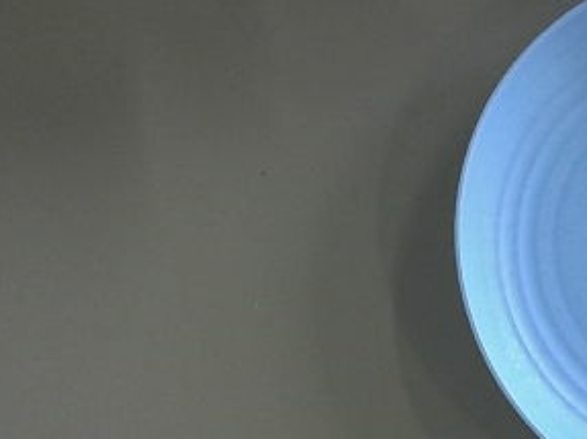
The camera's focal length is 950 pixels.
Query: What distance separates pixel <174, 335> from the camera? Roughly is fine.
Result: Approximately 39 cm.
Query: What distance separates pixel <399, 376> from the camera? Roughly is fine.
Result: Approximately 39 cm.
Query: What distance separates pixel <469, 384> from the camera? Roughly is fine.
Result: Approximately 38 cm.
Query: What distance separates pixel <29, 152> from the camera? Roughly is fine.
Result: Approximately 41 cm.
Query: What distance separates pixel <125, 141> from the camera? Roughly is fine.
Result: Approximately 40 cm.
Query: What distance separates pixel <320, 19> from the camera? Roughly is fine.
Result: Approximately 41 cm.
